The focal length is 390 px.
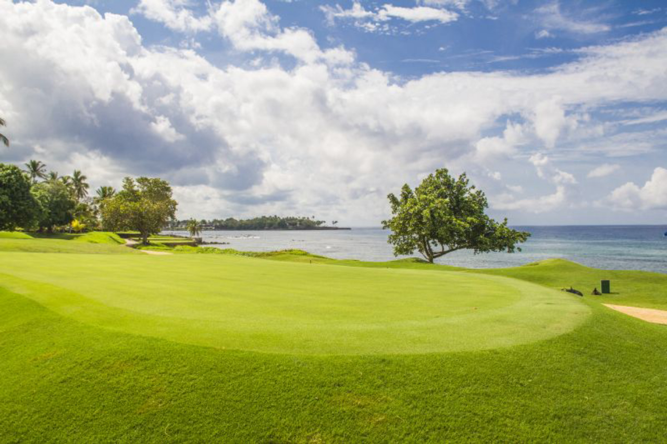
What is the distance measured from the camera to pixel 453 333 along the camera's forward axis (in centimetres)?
738

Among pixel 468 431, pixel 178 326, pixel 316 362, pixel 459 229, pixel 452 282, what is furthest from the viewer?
pixel 459 229

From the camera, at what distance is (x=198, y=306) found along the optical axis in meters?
9.26

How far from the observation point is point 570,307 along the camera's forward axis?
1051 centimetres

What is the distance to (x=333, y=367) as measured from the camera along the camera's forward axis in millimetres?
5828

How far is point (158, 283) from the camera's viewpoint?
12.9 metres

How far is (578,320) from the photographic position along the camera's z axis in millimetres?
8711

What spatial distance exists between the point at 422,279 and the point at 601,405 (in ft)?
37.9

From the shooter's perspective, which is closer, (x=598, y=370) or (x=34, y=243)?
(x=598, y=370)

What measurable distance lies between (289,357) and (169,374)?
5.92ft

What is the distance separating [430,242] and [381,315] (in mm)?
37950

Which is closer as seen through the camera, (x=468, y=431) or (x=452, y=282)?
(x=468, y=431)

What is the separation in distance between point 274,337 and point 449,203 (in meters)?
32.7

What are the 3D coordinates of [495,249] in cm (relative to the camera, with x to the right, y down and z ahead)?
(1569, 262, 3722)

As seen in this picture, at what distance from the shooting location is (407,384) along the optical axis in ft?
18.3

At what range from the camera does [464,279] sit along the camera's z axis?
18016 mm

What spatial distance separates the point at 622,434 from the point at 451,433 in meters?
2.39

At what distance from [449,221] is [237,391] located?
31.9 metres

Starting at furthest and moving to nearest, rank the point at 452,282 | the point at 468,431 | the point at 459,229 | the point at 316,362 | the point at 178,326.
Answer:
the point at 459,229 → the point at 452,282 → the point at 178,326 → the point at 316,362 → the point at 468,431

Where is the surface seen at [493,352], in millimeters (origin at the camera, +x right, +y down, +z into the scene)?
(2696, 2201, 6480)

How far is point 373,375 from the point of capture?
574 cm

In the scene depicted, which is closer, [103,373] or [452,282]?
[103,373]

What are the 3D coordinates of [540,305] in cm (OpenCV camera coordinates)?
(584, 235, 1085)
